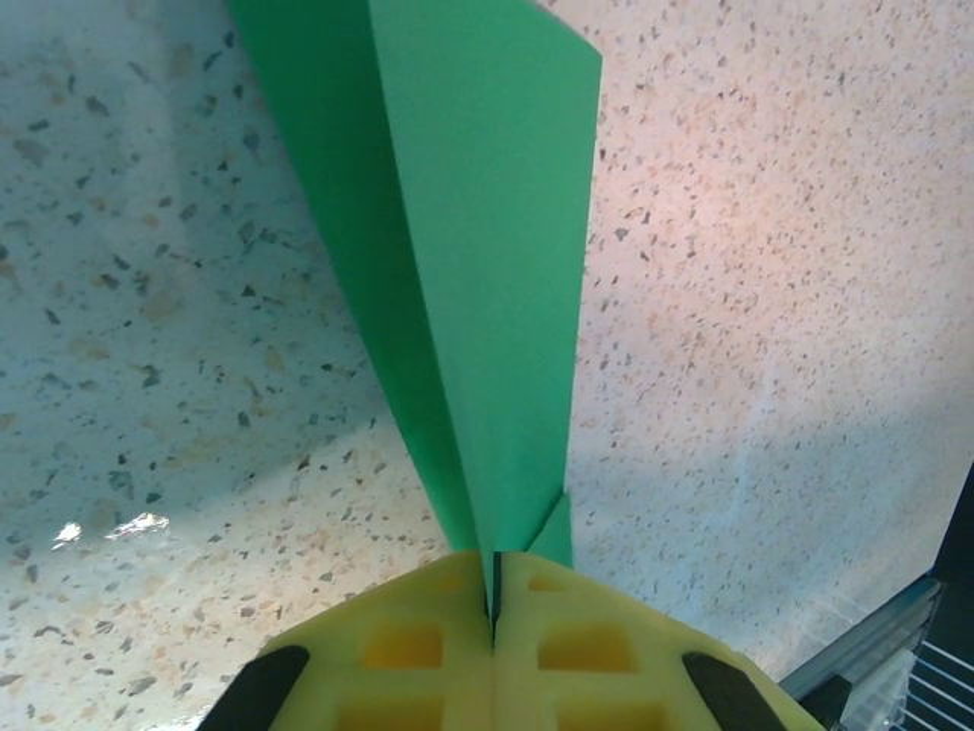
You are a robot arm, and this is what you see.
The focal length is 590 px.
State the distance between the gripper fingertips and the green paper near [489, 82]. Use inches.
3.5 inches
